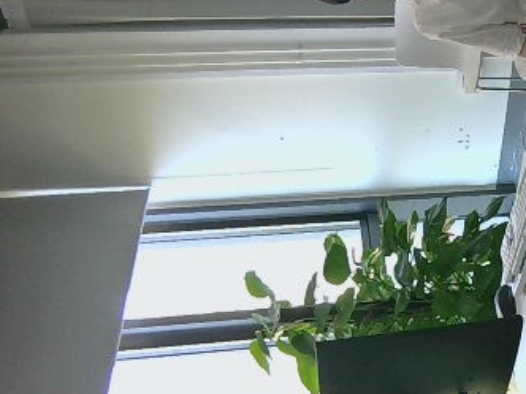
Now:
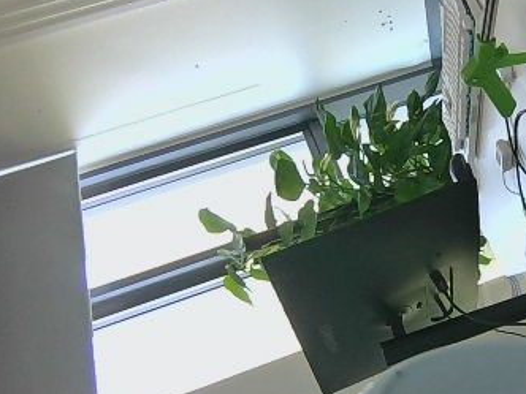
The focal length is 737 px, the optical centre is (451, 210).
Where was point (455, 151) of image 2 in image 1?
[504, 282]
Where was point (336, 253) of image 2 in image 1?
[381, 354]
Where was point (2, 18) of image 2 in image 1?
[125, 57]
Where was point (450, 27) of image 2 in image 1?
out of view
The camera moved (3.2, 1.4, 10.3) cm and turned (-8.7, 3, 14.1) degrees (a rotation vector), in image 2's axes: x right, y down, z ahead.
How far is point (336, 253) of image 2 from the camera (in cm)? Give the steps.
Match in image 1: (381, 354)
Lens distortion: small
With the camera's turn undone = (381, 354) rotated by (8.7, -3, -14.1) degrees = (367, 259)
Shift in x = 367 - 336 = 31 px
Pixels from centre = 367 - 451 = -84 px
Depth = (focal length * move right - pixels from centre * move ahead) / shift = (737 * 3.2 - (-84) * 10.3) / 31 = (2358.4 - (-865.2)) / 31 = 3223.6 / 31 = 104.0 cm
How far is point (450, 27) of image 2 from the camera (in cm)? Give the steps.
Match in image 1: out of view, so can't triangulate
Depth by eye: about 130.5 cm
